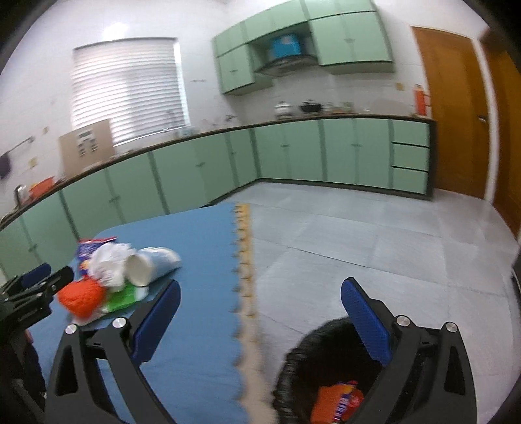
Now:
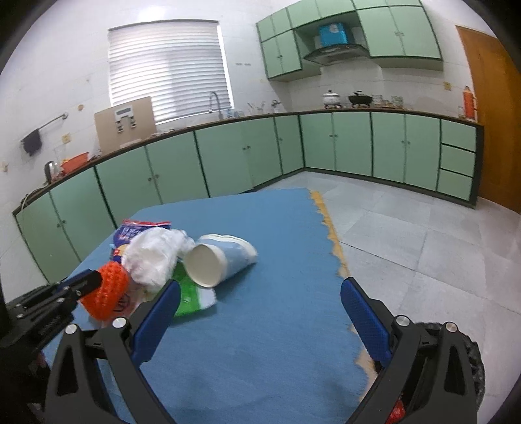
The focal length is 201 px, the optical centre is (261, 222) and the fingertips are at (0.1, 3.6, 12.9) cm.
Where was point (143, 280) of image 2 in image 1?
[107, 284]
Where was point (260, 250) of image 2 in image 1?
[184, 257]
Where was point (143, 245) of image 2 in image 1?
[102, 258]
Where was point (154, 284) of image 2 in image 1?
[114, 286]
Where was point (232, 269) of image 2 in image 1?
[159, 272]
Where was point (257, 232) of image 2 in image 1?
[184, 242]
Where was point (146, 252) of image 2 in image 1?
[106, 263]
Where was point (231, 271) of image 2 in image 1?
[158, 273]
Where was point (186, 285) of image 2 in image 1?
[129, 285]
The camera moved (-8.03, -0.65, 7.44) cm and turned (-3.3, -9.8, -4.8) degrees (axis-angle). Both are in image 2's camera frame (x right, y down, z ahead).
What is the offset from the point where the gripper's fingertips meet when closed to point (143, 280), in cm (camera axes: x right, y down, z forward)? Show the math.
Match in image 1: (107, 284)
Lens distortion: too large to triangulate
Estimated depth ≈ 17.3 cm
Right of the camera ≈ -12.0 cm
Down from the camera ≈ 5.9 cm
From the fingertips = (right, down, depth) - fingertips = (-12.0, 5.9, 17.3) - (0.1, 3.6, 12.9) = (-12.1, 2.3, 4.4) cm
Would closing now pinch that exact spot? no
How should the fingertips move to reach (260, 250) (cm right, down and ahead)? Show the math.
Match in image 1: (184, 257)
Lens distortion: too large to triangulate
Estimated depth ≈ 28.7 cm
Right of the camera = (x - centre x) × depth / focal length = (260 - 261) × 28.7 / 201 = -0.1 cm
Down from the camera = (y - centre y) × depth / focal length = (250 - 222) × 28.7 / 201 = 4.0 cm
From the fingertips = (right, down, depth) - fingertips = (-0.1, 4.0, 28.7) - (0.1, 3.6, 12.9) = (-0.2, 0.4, 15.8) cm
Would closing now pinch that exact spot? no
